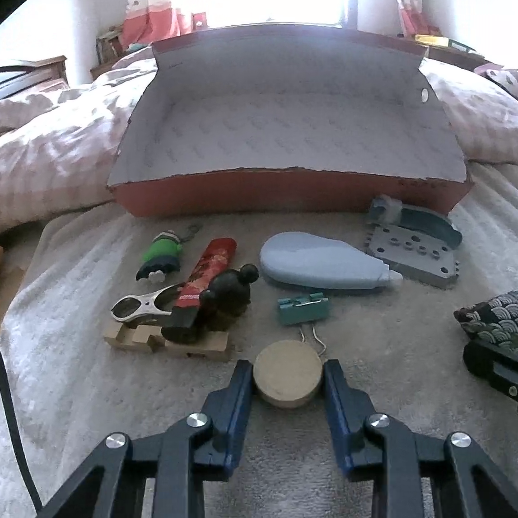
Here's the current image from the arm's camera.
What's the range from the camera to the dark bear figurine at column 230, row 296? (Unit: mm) 126 mm
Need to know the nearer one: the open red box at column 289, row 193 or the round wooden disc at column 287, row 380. the round wooden disc
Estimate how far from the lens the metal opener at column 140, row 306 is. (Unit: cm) 14.4 cm
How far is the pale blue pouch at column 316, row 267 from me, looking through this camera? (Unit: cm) 15.4 cm
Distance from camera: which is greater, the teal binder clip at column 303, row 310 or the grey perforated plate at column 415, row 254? the grey perforated plate
